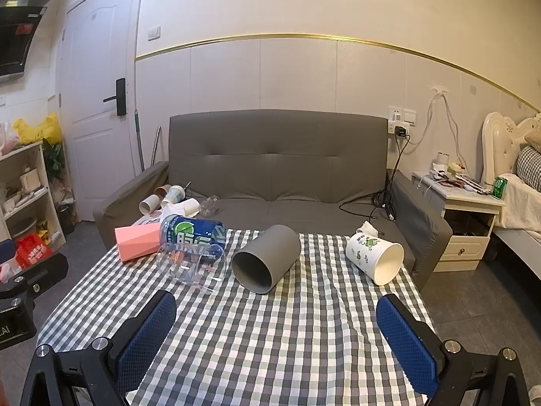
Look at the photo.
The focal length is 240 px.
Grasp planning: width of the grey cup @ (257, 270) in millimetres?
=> 67
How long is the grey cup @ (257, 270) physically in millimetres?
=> 115
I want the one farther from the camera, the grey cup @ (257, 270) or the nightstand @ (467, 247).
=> nightstand
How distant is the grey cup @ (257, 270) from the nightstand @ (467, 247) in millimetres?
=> 1264
